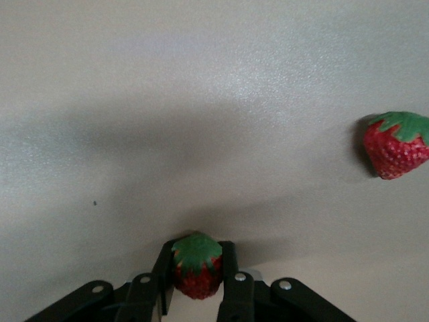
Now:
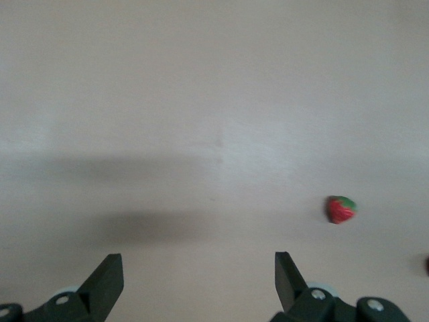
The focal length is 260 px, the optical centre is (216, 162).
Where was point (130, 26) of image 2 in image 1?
out of view
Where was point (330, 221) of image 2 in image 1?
[372, 174]
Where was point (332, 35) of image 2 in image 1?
out of view
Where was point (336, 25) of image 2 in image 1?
out of view
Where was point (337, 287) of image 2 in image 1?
[411, 299]
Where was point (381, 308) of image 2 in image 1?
on the gripper
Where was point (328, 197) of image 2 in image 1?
[358, 123]
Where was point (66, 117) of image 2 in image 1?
out of view
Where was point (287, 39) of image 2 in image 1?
out of view
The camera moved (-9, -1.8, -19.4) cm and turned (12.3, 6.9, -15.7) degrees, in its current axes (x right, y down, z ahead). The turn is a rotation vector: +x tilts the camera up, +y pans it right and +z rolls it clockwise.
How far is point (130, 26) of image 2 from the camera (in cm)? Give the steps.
Same point in image 1: out of view, so can't triangulate
Depth ≈ 31.2 cm
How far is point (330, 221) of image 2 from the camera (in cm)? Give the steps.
Same point in image 1: (372, 174)
Lens distortion: small
With the camera's turn undone = (372, 174) rotated by (-12.3, -6.9, 15.7) degrees = (322, 266)
Parallax in y = 266 - 221 = 45 px
Pixels from centre = 266 - 162 = 104 px
Depth = (focal length · move down - pixels from centre · move ahead) / parallax = (260 · (-1.8) - 104 · (-19.4)) / 45 = (-468 - (-2017.6)) / 45 = 1549.6 / 45 = 34.4 cm
